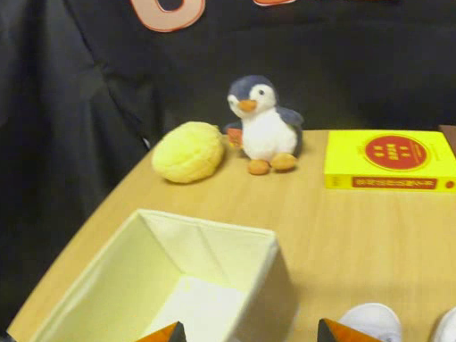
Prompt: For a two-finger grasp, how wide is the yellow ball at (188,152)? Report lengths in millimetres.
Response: 174 mm

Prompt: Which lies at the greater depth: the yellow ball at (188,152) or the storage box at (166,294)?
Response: the yellow ball

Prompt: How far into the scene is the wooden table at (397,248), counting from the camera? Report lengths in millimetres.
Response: 384 mm

